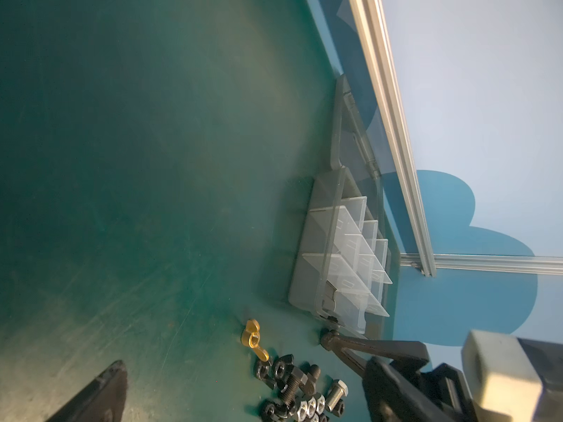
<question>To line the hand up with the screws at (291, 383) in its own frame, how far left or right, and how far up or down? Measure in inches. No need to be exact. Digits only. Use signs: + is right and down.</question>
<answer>[2, 8]</answer>
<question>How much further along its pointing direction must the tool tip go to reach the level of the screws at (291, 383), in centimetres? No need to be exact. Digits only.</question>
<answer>11</answer>
